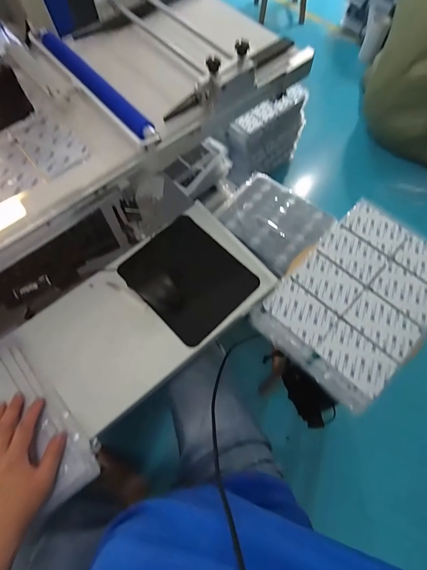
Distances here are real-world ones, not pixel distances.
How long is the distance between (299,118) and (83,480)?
146.3 cm

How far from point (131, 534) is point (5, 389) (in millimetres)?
304

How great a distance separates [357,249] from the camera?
2.013ft

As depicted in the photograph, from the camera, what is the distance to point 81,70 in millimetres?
546

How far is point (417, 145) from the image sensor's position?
1.372 metres

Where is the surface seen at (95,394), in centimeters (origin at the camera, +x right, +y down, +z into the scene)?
(-19.3, 17.8, 50.3)

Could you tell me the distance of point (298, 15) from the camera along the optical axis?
81.83 inches

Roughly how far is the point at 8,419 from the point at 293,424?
0.850 meters

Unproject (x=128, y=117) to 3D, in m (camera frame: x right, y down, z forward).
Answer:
(-0.136, -0.269, 0.495)

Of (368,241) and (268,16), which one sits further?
(268,16)

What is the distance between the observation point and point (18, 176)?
0.476 metres

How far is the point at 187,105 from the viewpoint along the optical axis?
517mm

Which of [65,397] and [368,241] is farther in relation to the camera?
[368,241]

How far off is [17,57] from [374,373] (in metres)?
0.831

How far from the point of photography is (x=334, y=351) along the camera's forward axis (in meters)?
0.533

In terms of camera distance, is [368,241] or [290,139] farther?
[290,139]

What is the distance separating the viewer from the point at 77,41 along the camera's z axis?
59.7 cm

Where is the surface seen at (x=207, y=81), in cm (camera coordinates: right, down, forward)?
(-1.0, -32.4, 49.1)

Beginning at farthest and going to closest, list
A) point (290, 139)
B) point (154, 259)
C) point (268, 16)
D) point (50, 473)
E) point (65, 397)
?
1. point (268, 16)
2. point (290, 139)
3. point (154, 259)
4. point (65, 397)
5. point (50, 473)

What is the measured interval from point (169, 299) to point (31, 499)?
0.339 metres

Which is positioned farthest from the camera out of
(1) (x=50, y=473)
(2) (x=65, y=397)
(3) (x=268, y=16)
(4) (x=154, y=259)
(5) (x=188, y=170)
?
(3) (x=268, y=16)

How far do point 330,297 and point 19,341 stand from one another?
562 millimetres

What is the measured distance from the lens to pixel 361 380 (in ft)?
1.687
